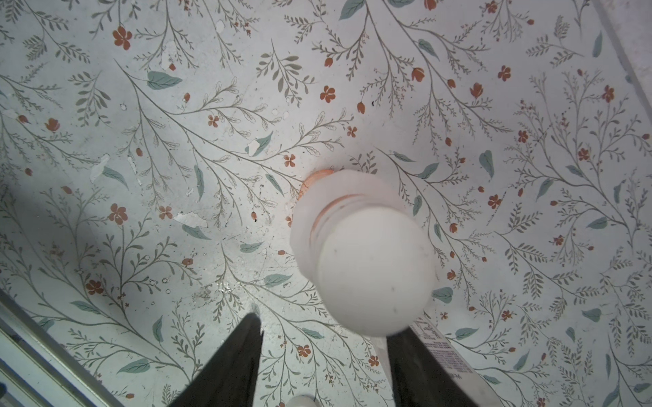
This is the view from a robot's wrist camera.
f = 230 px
**Question:** Checking: how far is pixel (459, 251) from my camera right now? Measure in mm.
**Answer:** 282 mm.

**Question:** At what distance from the camera does pixel (292, 183) appear? Measure in mm.
**Answer:** 252 mm.

**Question:** Depth reading at pixel (223, 155)? Measure in mm.
**Answer:** 242 mm.

**Question:** In terms of distance to the camera, which is greater: pixel (491, 362) or pixel (270, 71)?
**Answer:** Pixel (491, 362).

**Question:** How far do you reckon pixel (270, 71) is from pixel (459, 251)? Measure in mm.
**Answer:** 295 mm.

**Question:** What's the distance between pixel (223, 155) and pixel (153, 33)? Measure in mm.
**Answer:** 128 mm.

